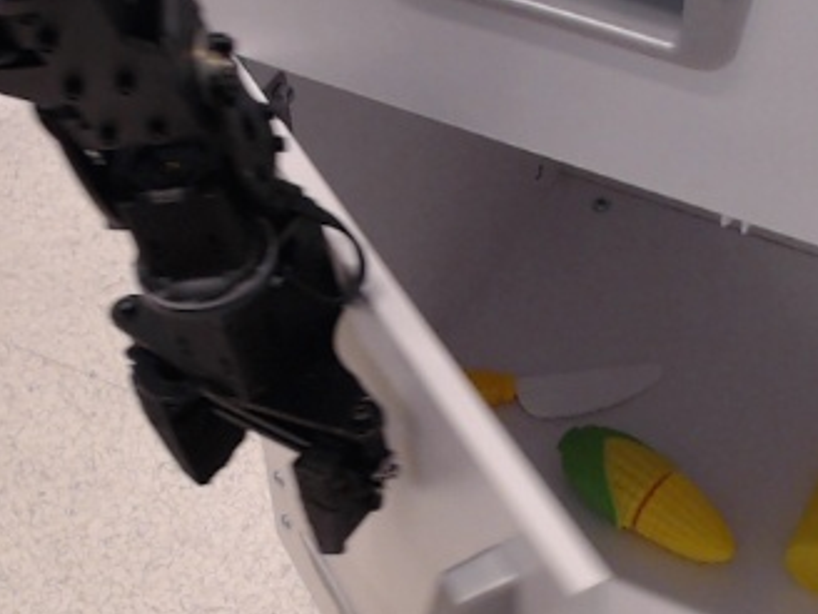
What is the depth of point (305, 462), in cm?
44.4
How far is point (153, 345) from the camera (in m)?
0.464
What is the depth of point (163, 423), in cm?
48.7
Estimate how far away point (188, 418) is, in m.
0.490
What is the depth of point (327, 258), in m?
0.447
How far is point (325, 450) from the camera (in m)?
0.445
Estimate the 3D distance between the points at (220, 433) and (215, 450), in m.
0.006
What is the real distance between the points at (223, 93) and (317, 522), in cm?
15.4
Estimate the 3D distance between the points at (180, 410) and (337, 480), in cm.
6.8
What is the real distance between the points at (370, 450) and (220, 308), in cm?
6.4
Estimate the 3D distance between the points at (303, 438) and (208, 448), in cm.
6.3
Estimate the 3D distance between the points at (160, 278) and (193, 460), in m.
0.106
